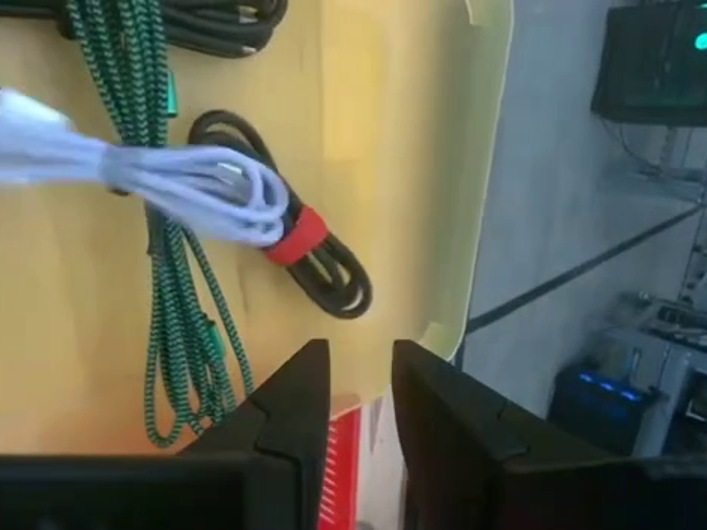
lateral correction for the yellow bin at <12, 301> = left
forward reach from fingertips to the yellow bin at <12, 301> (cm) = 7
